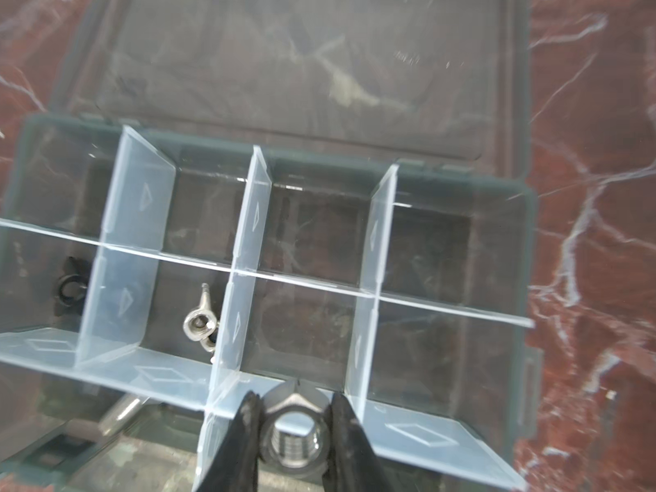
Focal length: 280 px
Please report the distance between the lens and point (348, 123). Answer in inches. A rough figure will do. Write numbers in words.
eight inches
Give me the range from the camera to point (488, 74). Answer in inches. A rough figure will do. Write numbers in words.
nine inches
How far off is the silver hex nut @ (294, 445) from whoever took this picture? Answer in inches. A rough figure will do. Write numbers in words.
four inches
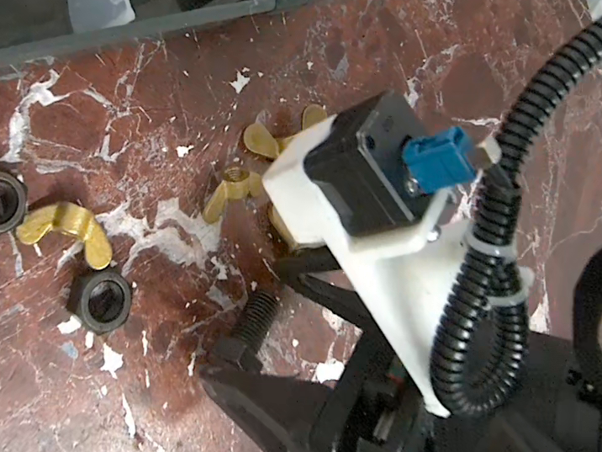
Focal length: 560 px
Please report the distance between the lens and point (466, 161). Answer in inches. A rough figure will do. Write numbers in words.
seven inches
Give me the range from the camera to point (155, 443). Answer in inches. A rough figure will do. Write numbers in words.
ten inches
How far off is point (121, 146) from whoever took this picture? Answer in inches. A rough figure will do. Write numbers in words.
ten inches
